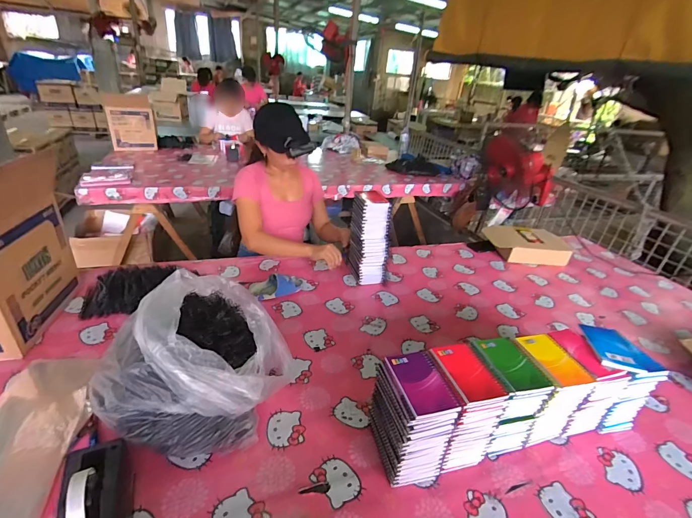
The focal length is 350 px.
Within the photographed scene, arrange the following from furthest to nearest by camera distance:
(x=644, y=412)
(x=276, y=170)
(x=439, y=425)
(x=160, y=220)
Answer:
(x=160, y=220) → (x=276, y=170) → (x=644, y=412) → (x=439, y=425)

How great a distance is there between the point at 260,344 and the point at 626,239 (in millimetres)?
1925

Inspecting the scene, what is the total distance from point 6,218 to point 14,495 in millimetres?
533

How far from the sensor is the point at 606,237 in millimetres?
1839

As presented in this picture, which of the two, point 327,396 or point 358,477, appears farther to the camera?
point 327,396

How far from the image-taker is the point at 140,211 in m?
2.137

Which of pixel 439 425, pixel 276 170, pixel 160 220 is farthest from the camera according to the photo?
pixel 160 220

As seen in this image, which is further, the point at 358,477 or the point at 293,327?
the point at 293,327

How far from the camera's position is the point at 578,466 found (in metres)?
0.714

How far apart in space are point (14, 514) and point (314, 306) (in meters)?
0.737

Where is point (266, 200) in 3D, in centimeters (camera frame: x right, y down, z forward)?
(-31.8, -23.2, 138.3)

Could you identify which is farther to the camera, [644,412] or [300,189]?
[300,189]

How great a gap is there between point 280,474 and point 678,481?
822 mm

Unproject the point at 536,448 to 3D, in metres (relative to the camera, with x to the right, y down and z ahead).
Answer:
(0.404, 0.403, 0.736)

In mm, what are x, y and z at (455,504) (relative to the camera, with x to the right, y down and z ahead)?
(193, 436, 615)

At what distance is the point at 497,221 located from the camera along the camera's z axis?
94.36 inches

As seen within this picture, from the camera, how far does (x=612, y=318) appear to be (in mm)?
1231

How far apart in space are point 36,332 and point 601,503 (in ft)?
4.243

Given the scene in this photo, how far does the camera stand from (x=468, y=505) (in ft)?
2.023

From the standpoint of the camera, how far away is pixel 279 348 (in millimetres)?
814

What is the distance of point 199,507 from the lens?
572 mm

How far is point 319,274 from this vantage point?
4.186 feet

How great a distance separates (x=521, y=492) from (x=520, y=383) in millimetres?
216
